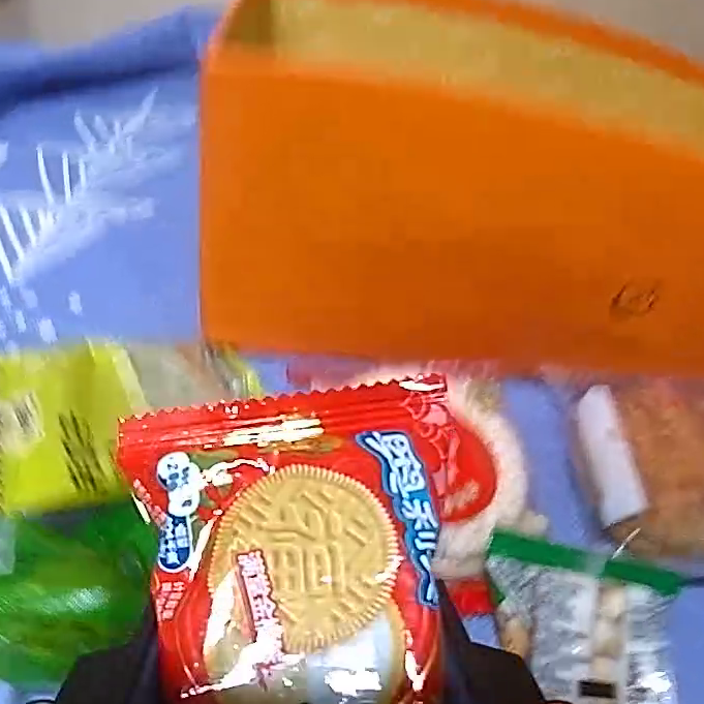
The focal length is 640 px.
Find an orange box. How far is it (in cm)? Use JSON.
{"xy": [436, 169], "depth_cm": 17.6}
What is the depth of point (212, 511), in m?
0.11
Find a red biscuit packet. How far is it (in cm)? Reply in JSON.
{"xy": [293, 510], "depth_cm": 10.4}
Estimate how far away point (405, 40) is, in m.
0.32
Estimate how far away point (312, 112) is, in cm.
16.4
